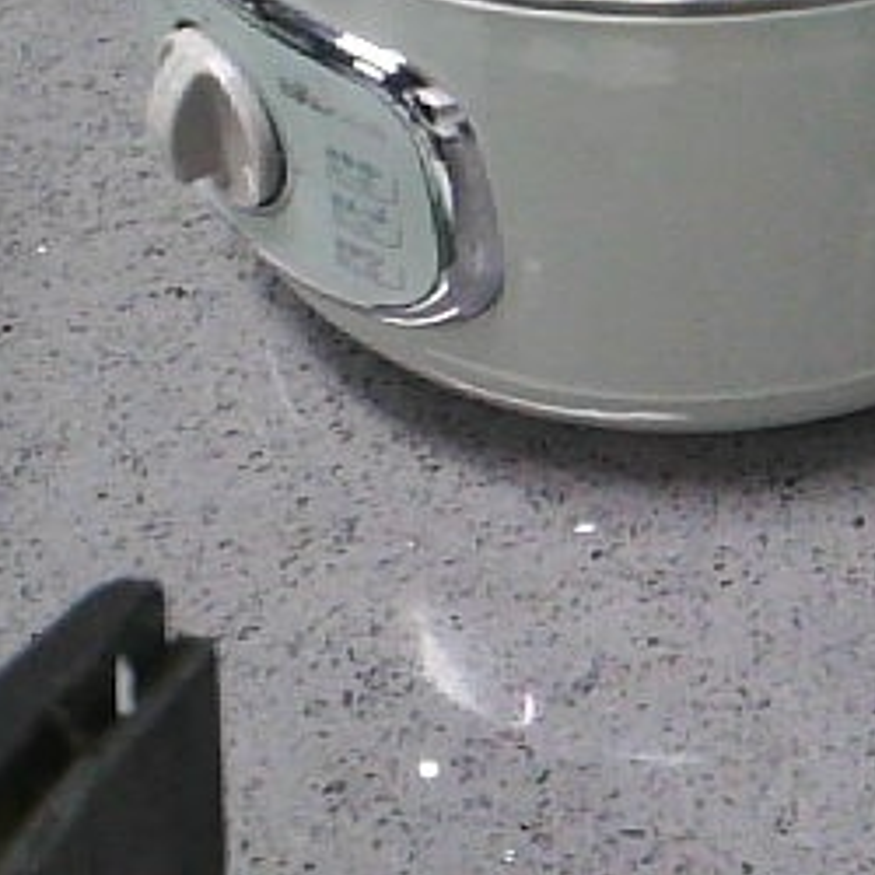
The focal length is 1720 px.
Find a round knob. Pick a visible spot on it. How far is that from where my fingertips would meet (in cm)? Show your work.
Where the fingertips would meet: at (662, 695), depth ≈ 11.7 cm
Round knob: at (204, 120), depth ≈ 35.1 cm
Forward = object depth - fingertip depth = 35.1 - 11.7 = 23.4 cm
Right of the fingertips ≈ -8.7 cm
Down from the fingertips ≈ -5.3 cm
Total distance = √(forward² + right² + down²) = √(23.4² + (-8.7)² + (-5.3)²) = 25.5 cm
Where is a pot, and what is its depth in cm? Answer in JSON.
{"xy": [764, 208], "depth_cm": 32.2}
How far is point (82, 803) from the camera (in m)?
0.093
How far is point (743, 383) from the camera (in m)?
0.356
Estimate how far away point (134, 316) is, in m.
0.434
